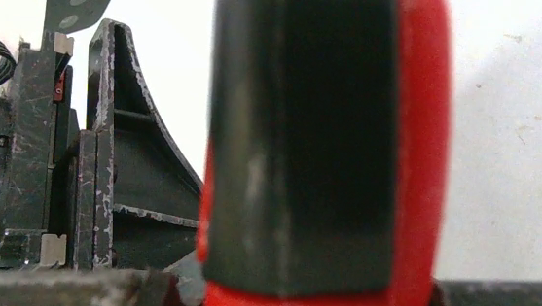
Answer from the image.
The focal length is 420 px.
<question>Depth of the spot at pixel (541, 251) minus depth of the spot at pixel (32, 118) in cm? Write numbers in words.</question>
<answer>fourteen centimetres</answer>
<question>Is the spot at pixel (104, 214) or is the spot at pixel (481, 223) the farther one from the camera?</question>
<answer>the spot at pixel (481, 223)</answer>
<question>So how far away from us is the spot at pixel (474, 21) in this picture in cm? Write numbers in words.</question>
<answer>thirty-nine centimetres</answer>
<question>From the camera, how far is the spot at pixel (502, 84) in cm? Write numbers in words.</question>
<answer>thirty-six centimetres</answer>
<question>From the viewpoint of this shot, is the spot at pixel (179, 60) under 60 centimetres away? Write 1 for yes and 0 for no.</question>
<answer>1</answer>
